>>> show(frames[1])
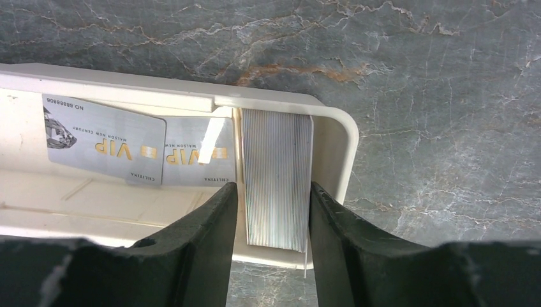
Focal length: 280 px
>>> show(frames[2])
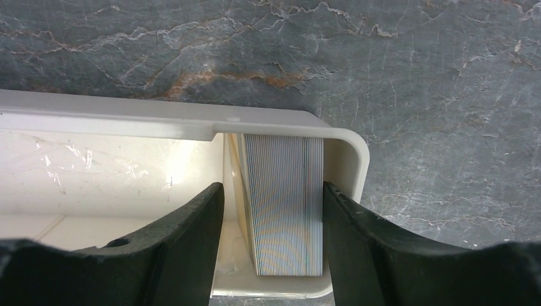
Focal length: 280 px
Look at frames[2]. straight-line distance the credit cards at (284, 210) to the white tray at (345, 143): 0.044 m.
